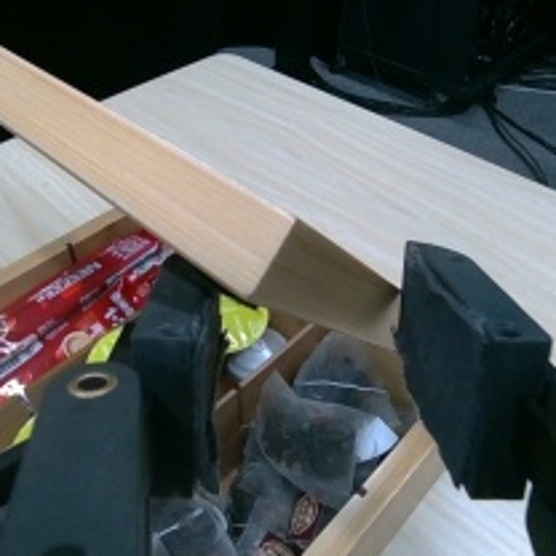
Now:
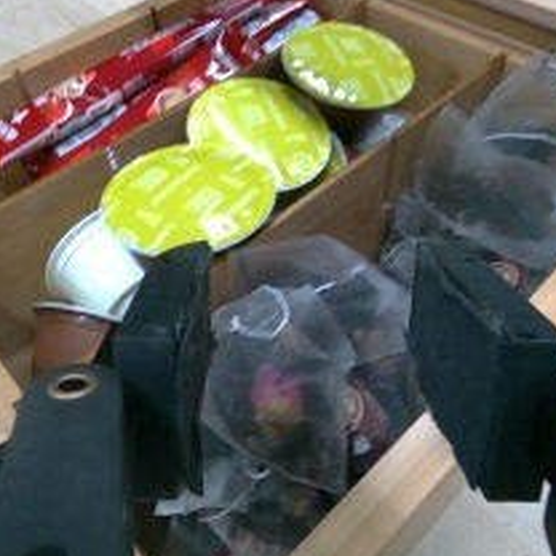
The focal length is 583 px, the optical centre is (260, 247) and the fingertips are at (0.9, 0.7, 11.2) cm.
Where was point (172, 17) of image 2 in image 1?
[87, 248]
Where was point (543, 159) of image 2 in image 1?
[352, 402]
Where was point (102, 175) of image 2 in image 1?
[16, 414]
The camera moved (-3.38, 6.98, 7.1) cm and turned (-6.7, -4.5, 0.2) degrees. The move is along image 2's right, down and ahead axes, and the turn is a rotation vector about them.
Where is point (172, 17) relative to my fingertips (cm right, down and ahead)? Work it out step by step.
Match in image 1: (87, 248)
Lens distortion: small
Without the rotation = (87, 248) rotated by (6.7, 4.5, -0.2) degrees = (135, 181)
Shift in y = 181 − 17 = 164 px
Pixels from centre = 181 − 247 = -66 px
Depth = (focal length × move down − pixels from centre × move ahead) ÷ shift = (583 × 6.98 − (-66) × 7.1) ÷ 164 = (4069.34 − (-468.6)) ÷ 164 = 4537.94 ÷ 164 = 27.7 cm
Right of the camera = (x − centre x) × depth ÷ focal length = (172 − 260) × 27.7 ÷ 583 = -4.2 cm
Down from the camera = (y − centre y) × depth ÷ focal length = (17 − 247) × 27.7 ÷ 583 = -10.9 cm
Offset = (right, down, depth) − fingertips = (-4.2, -10.9, 27.7) − (0.9, 0.7, 11.2) = (-5.1, -11.6, 16.5) cm
Between the fingers? no
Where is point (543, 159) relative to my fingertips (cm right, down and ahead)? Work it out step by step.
Match in image 1: (352, 402)
Lens distortion: small
Without the rotation = (352, 402) rotated by (6.7, 4.5, -0.2) degrees = (397, 332)
Shift in y = 332 − 159 = 173 px
Pixels from centre = 332 − 247 = 85 px
Depth = (focal length × move down − pixels from centre × move ahead) ÷ shift = (583 × 6.98 − 85 × 7.1) ÷ 173 = (4069.34 − 603.5) ÷ 173 = 3465.84 ÷ 173 = 20.0 cm
Right of the camera = (x − centre x) × depth ÷ focal length = (543 − 260) × 20.0 ÷ 583 = 9.7 cm
Down from the camera = (y − centre y) × depth ÷ focal length = (159 − 247) × 20.0 ÷ 583 = -3.0 cm
Offset = (right, down, depth) − fingertips = (9.7, -3.0, 20.0) − (0.9, 0.7, 11.2) = (8.8, -3.7, 8.8) cm
Between the fingers? no
